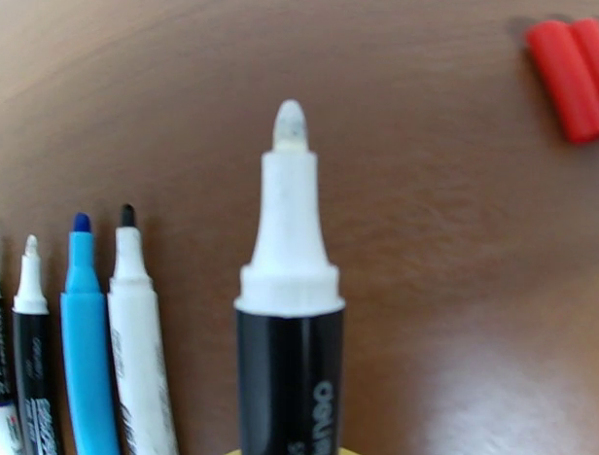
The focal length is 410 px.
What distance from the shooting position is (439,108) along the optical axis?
11.2cm

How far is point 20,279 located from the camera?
0.13m

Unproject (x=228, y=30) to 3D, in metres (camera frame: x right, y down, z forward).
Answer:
(-0.024, -0.067, 0.125)

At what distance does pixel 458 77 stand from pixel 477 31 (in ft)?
0.07

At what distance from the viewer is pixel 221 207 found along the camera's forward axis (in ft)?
0.39

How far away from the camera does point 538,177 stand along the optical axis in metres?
0.10

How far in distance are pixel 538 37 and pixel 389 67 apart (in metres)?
0.05

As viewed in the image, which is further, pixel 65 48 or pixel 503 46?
pixel 65 48

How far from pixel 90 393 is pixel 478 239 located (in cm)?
12.3

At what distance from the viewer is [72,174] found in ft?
0.42

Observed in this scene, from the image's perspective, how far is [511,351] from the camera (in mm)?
101

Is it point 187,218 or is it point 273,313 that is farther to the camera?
point 187,218

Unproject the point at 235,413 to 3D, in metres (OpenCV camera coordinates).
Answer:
(-0.019, 0.054, 0.111)

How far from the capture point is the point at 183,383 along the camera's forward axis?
0.11 metres

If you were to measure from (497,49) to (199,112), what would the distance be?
3.86 inches

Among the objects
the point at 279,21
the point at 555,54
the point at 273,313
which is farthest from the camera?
the point at 279,21

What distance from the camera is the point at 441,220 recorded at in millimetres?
108

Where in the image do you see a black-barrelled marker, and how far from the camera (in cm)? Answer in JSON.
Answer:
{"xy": [290, 376], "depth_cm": 4.9}
